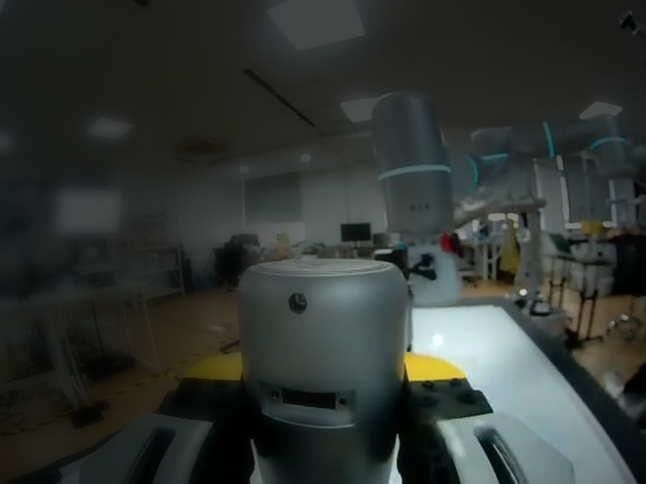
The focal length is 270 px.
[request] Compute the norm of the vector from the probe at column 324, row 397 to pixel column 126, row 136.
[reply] ~4.42 m
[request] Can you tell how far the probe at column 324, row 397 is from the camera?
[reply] ~0.07 m
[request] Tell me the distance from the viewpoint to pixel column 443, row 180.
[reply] ~0.32 m
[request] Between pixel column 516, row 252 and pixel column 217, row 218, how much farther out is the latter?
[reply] ~2.07 m
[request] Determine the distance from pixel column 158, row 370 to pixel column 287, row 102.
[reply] ~3.12 m
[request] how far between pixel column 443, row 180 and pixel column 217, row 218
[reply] ~5.88 m
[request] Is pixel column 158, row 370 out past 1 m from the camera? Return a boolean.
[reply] True
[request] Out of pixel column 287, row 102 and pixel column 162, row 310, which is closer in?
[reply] Pixel column 287, row 102
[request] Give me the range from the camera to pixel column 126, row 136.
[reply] ~3.01 m
